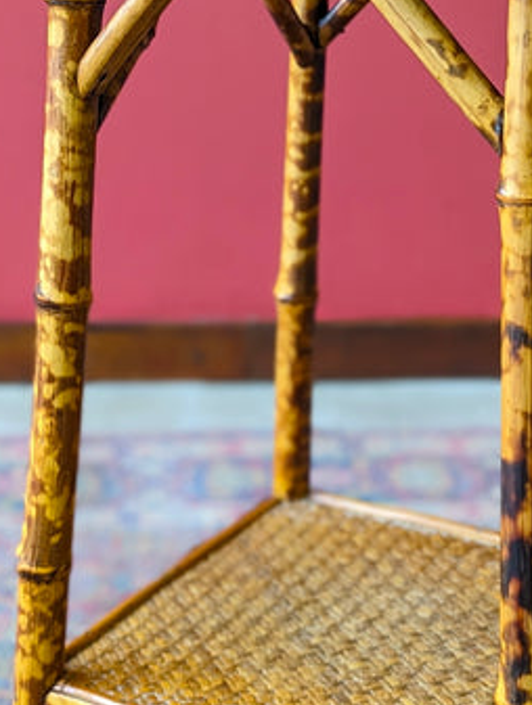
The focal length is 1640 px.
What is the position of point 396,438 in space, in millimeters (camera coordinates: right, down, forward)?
(217, 141, 2746)

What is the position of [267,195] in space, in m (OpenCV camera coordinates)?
(0.00, -0.27, 2.80)

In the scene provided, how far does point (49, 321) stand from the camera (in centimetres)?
137

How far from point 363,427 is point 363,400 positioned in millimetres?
69

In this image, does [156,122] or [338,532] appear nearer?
[338,532]

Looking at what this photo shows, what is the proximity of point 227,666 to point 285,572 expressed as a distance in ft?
0.65

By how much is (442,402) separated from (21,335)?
731 millimetres

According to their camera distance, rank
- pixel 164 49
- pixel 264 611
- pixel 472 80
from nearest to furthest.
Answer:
pixel 472 80 → pixel 264 611 → pixel 164 49

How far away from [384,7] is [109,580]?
4.31ft

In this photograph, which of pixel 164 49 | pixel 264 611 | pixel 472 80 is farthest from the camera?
pixel 164 49

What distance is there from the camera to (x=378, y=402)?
9.30 feet

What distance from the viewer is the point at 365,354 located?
9.42 feet

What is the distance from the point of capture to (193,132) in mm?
2757

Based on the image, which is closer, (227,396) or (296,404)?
(296,404)

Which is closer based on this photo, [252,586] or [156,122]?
[252,586]

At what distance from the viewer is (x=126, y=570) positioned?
236cm

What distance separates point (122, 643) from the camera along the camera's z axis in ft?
5.02

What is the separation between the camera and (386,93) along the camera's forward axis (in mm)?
2718

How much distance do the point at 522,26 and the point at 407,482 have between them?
156 cm

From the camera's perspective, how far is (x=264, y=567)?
1.69 metres

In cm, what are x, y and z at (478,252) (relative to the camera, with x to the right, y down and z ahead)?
(37, -17, 282)

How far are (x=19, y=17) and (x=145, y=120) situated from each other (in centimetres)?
27

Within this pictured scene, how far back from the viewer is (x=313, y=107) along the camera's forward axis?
1.71 m
